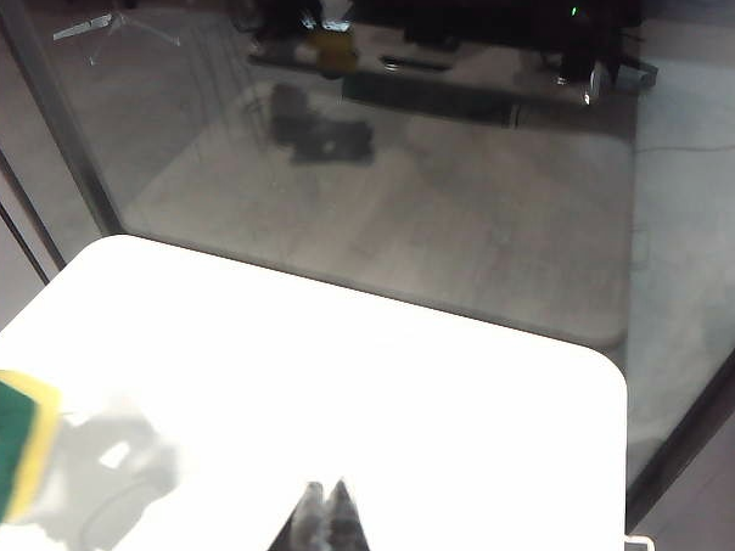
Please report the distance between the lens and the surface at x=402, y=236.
about 0.638m

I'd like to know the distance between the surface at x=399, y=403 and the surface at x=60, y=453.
about 0.350m

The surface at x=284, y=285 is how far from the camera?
about 0.730m

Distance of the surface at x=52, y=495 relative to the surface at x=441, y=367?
about 0.412m

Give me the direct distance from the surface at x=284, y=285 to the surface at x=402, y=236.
about 0.185m

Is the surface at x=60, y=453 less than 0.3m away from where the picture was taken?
no

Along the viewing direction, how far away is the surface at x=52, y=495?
about 0.542m

